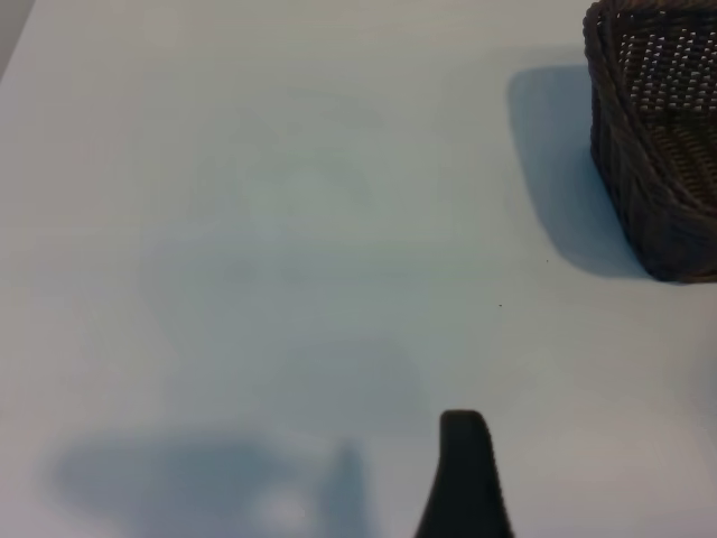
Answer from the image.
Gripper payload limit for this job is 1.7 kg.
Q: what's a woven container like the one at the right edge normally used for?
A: Holding or storing small items
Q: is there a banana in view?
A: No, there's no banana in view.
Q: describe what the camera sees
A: A mostly empty pale, smooth surface with part of a dark brown woven basket at the upper right and a black gripper finger at the bottom.
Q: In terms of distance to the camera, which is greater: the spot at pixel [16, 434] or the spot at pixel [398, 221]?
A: The spot at pixel [398, 221] is the farther one.
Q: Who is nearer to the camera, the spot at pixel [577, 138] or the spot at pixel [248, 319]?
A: It's the spot at pixel [248, 319].
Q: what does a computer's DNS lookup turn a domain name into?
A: An IP address
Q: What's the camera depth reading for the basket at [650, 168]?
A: It's roughly 272 millimetres from the lens.
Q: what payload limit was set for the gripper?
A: 1.7 kg
